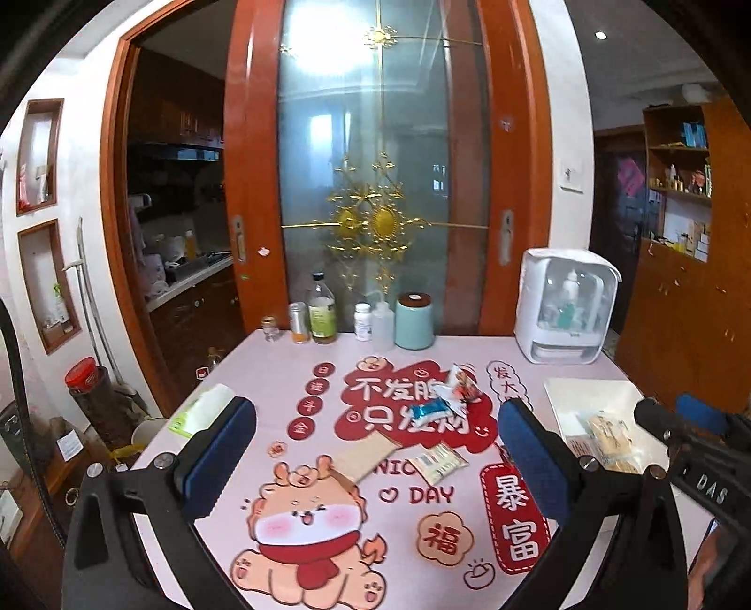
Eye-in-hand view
> What sign is the white dome-lidded organiser seen at 566,305's horizontal offset from centre if leftward counts as positive, negative or positive?
negative
> Adding atmospheric haze in post, where far objects fade toward gray, which of the tan flat packet seen at 369,453 or the mint canister would fade more toward gray?
the mint canister
